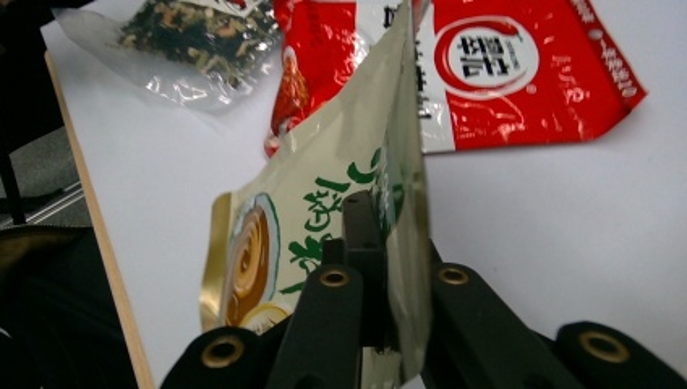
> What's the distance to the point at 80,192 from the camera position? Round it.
1.19 m
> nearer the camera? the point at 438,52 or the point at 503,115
The point at 503,115
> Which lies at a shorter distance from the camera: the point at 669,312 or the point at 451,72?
The point at 669,312
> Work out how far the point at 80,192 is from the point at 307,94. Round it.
1.31 m
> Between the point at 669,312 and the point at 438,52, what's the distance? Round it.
0.19 m
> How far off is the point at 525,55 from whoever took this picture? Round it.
0.22 m
